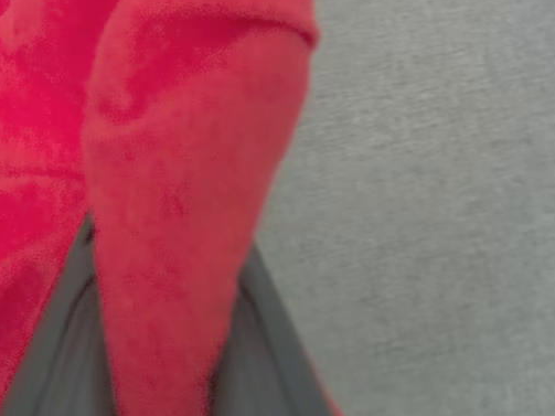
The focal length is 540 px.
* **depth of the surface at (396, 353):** 0.193 metres.
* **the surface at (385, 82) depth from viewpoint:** 0.190 metres.
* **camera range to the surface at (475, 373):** 0.199 metres.
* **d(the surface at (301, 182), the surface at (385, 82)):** 0.045 metres.
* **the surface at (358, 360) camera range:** 0.190 metres.
